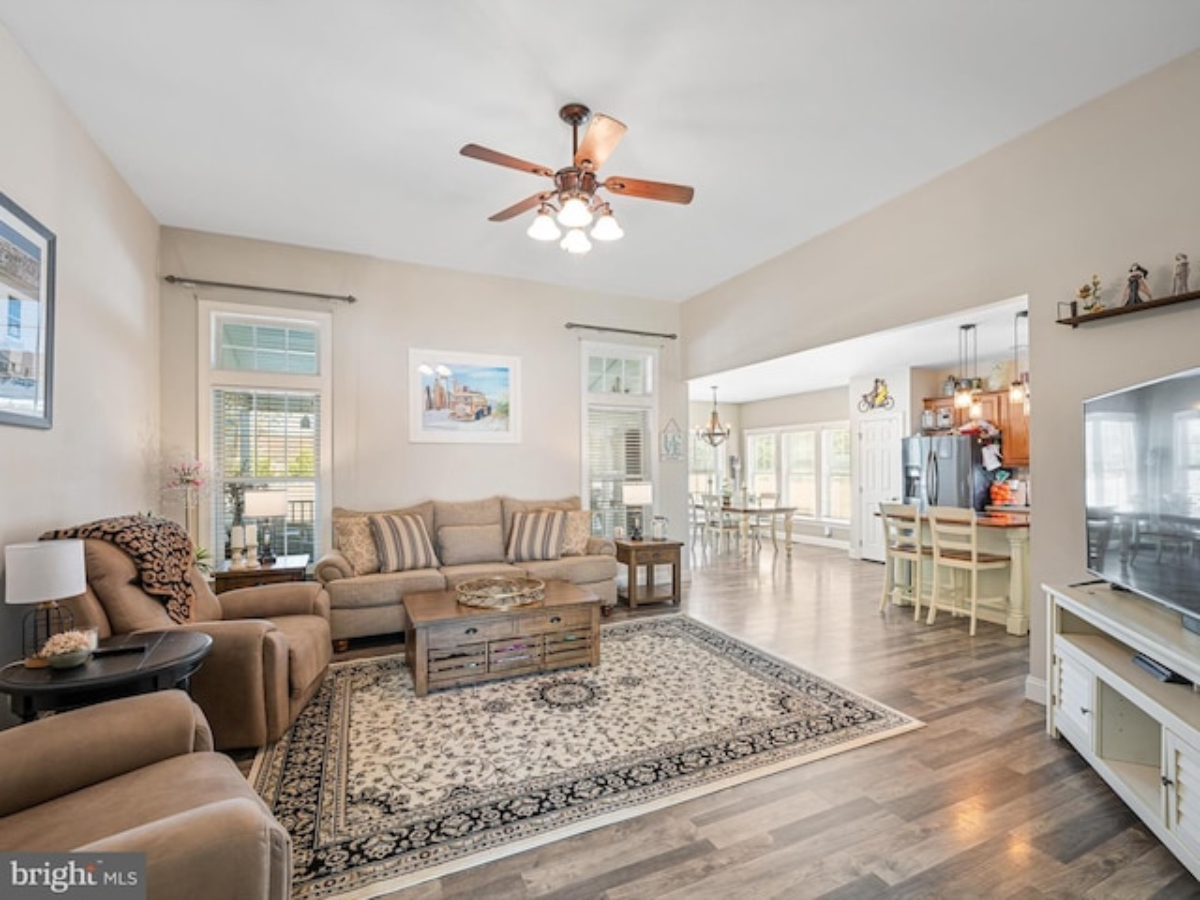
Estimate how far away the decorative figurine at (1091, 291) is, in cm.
286.6
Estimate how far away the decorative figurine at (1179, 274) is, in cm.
252.1
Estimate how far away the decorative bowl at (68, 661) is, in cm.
198.5
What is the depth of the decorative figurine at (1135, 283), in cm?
266.0
